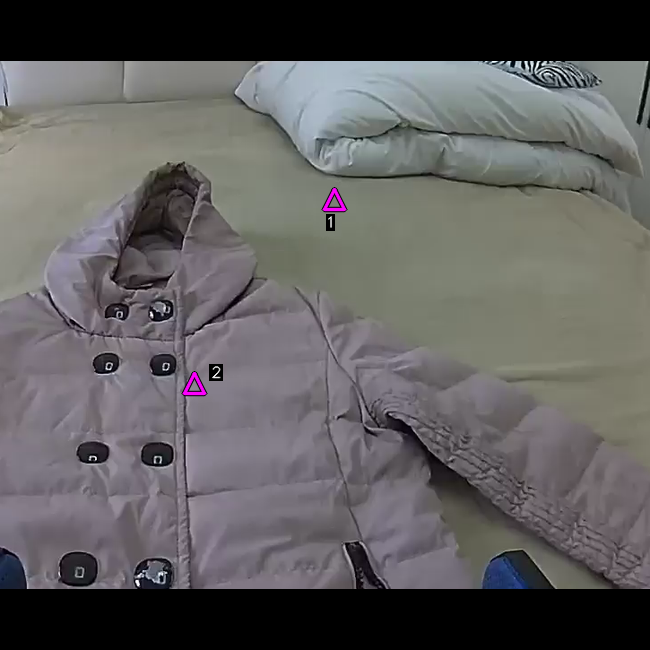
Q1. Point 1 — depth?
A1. 988 millimeters

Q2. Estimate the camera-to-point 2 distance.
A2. 494 millimeters

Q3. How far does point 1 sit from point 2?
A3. 583 millimeters

